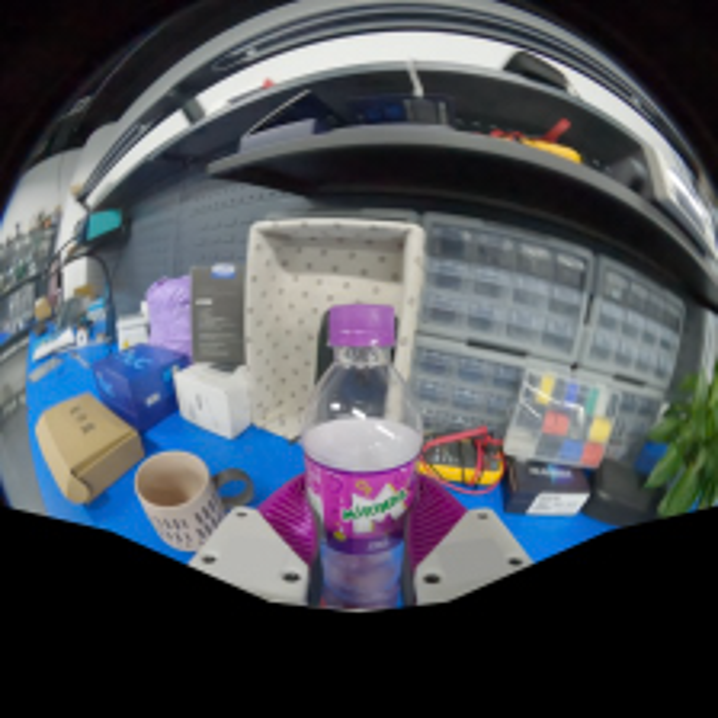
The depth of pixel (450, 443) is 16 in.
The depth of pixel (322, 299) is 17 in.
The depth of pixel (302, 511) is 4 in.
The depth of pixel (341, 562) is 4 in.
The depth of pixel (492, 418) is 17 in.
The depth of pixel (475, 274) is 14 in.
